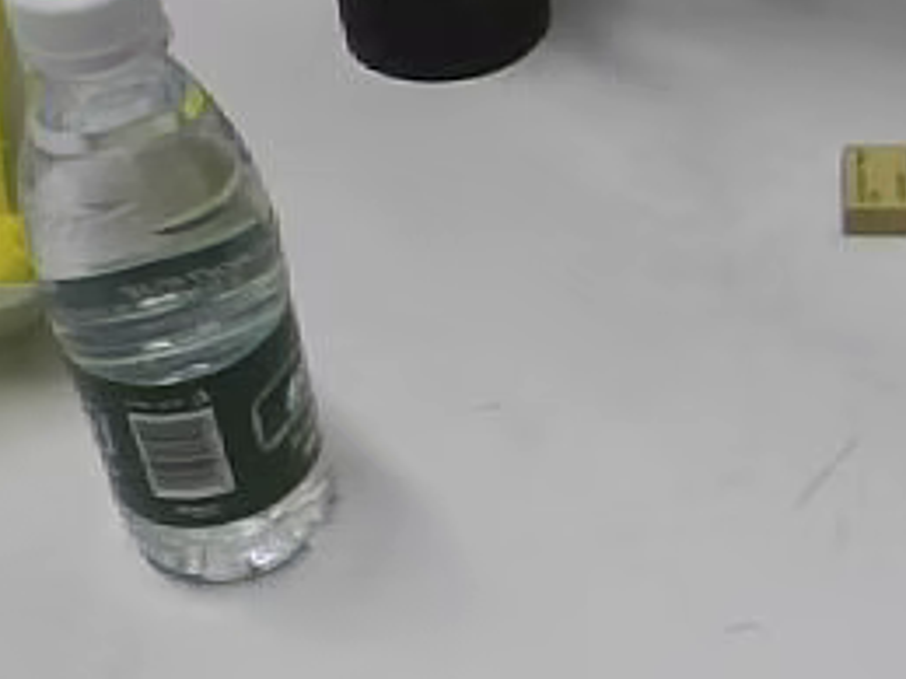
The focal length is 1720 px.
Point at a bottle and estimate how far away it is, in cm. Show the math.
Position in the image: (145, 208)
Opposite edges: (43, 283), (274, 226)
Apparent size = √((274 − 43)² + (283 − 226)²) = 238 px
Physical size ≈ 5.4 cm
Distance = focal length × physical size / apparent size = 1720 × 5.4 / 238 = 39.0 cm
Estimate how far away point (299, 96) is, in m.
0.621
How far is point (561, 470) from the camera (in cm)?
48.5
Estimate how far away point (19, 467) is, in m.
0.505
